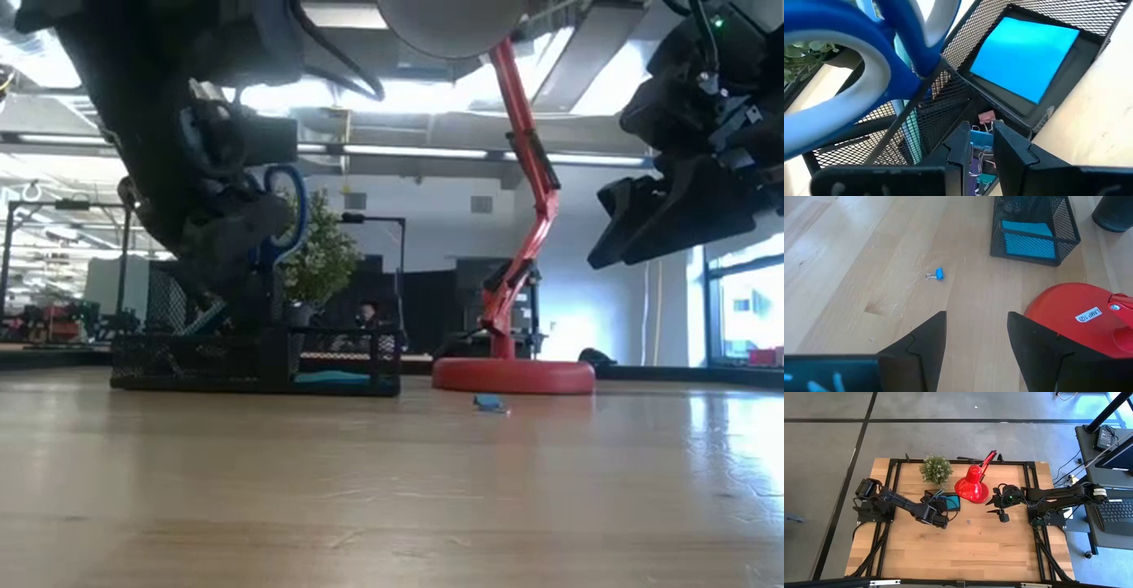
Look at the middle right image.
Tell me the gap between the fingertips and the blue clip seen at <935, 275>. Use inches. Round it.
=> 6
